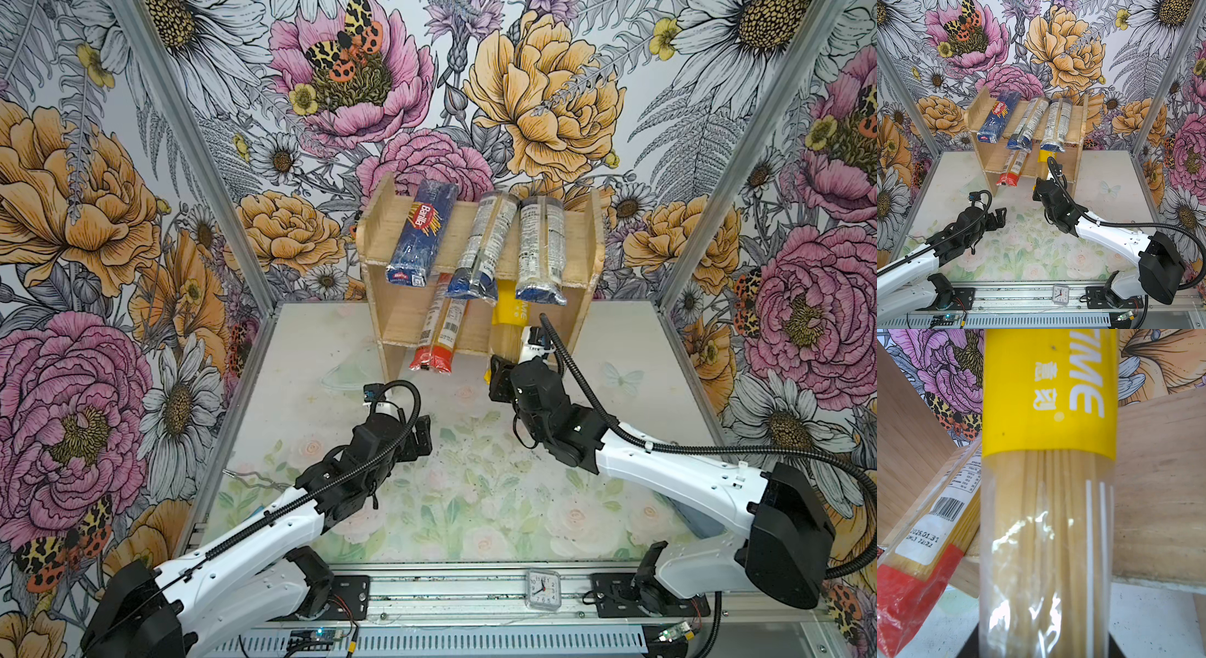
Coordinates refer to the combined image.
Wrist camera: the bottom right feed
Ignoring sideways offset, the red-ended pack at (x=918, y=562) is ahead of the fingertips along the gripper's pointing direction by 5 centimeters.
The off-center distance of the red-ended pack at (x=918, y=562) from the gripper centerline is 9 centimeters left.
